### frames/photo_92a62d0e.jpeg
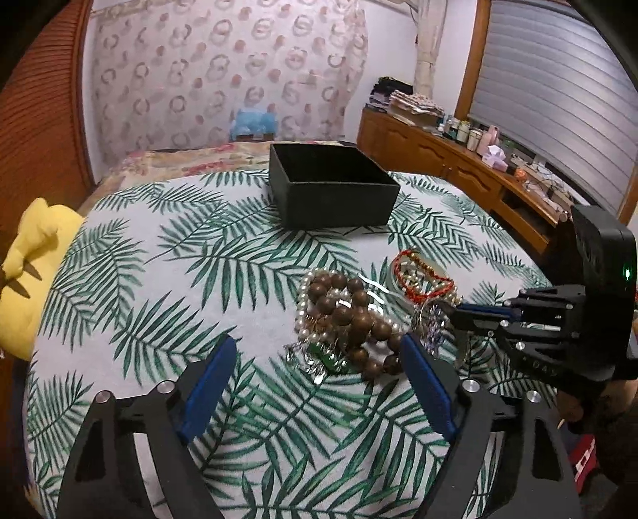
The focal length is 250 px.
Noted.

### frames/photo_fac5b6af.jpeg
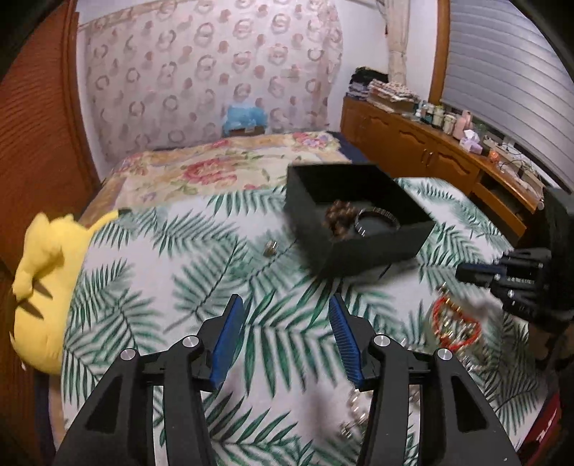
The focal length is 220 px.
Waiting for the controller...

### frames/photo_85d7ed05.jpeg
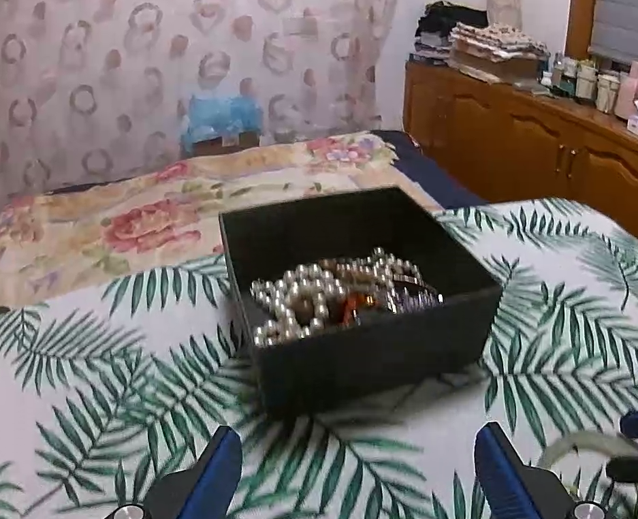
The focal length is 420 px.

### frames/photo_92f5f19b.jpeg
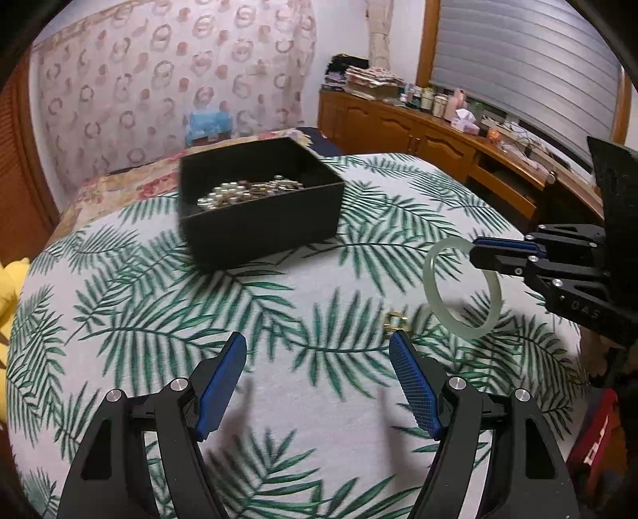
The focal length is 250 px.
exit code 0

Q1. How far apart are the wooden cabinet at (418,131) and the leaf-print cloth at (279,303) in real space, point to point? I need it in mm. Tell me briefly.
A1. The distance is about 1428 mm.

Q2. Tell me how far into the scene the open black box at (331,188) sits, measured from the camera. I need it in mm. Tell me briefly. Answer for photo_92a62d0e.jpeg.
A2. Depth: 229 mm.

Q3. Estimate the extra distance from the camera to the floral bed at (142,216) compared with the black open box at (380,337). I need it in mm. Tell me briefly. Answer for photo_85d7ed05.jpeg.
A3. Looks like 888 mm.

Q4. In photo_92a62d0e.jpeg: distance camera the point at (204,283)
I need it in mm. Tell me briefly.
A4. Roughly 191 mm.

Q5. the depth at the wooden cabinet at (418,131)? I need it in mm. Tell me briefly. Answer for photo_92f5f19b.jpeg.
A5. Approximately 1164 mm.

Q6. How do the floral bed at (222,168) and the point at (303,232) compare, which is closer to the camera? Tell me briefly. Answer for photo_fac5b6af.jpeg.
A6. It's the point at (303,232).

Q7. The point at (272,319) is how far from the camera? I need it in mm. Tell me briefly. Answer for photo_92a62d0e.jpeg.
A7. Close to 180 mm.

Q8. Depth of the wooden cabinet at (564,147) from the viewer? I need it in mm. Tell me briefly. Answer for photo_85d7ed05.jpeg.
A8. I'd estimate 1257 mm.

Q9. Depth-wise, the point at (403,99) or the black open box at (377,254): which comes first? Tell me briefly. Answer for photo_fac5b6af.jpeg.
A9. The black open box at (377,254).

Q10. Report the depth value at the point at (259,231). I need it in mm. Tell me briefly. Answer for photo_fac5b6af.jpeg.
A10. 250 mm or so.

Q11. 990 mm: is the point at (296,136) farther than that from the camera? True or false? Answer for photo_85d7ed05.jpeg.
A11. true

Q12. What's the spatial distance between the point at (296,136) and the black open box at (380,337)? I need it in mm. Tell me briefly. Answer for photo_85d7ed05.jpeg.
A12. Best guess: 2025 mm.

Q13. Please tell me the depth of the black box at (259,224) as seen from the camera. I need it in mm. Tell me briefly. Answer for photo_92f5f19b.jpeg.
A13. Estimated at 172 mm.

